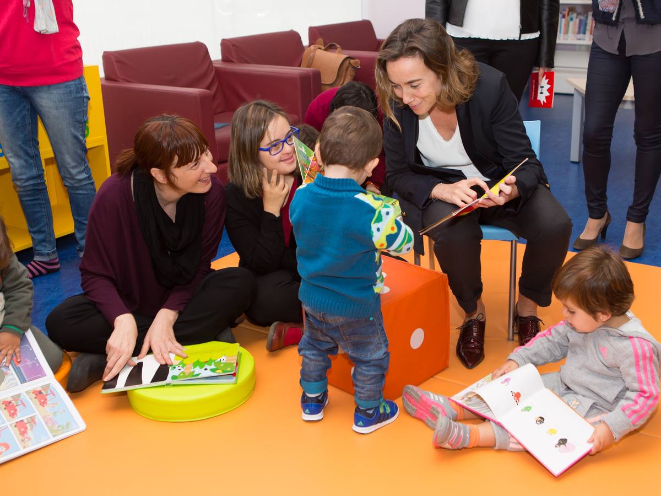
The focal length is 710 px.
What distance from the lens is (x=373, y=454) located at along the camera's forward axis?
1825 millimetres

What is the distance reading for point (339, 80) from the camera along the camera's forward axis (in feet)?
15.1

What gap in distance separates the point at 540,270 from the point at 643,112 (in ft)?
3.78

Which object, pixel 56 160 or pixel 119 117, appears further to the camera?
pixel 119 117

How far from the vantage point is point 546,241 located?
2.18m

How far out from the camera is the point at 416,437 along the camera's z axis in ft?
6.19

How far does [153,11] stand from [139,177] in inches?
106

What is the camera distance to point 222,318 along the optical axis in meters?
2.27

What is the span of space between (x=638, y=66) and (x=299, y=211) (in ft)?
5.94

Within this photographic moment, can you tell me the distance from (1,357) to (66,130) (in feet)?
4.27

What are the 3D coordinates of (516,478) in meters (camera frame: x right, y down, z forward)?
(0.45, 0.56, 1.71)

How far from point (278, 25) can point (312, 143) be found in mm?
3251

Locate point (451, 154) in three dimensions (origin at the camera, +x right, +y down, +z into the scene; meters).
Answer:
(0.40, -0.31, 2.36)

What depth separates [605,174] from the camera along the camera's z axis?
10.2 feet

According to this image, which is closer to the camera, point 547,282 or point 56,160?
point 547,282

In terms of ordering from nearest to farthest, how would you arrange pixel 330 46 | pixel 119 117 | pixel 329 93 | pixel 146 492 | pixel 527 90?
pixel 146 492 < pixel 329 93 < pixel 119 117 < pixel 330 46 < pixel 527 90

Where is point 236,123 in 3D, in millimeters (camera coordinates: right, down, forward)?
(-304, -403, 2285)

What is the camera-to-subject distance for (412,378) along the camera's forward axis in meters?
2.10

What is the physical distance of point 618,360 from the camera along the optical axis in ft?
5.69

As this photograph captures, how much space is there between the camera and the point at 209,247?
7.74 feet

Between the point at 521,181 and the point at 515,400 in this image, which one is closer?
the point at 515,400

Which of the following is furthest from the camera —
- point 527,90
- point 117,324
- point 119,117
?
point 527,90

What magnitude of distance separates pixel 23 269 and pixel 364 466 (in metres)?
1.20
